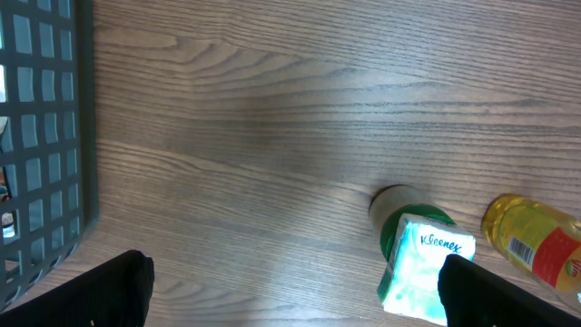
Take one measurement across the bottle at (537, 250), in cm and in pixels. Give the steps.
Physical span ≈ 6.0 cm
Opposite edges: (524, 271), (563, 213)
Apparent span = √((563 - 524)² + (271 - 213)²) = 70 px
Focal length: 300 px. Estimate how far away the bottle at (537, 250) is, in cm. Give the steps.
Distance = focal length · physical span / apparent span = 300 · 6.0 / 70 = 25.7 cm
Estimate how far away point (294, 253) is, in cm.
34.6
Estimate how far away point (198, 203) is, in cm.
34.2
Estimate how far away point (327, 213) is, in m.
0.332
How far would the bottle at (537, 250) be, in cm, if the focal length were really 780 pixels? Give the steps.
Distance = focal length · physical span / apparent span = 780 · 6.0 / 70 = 66.9 cm
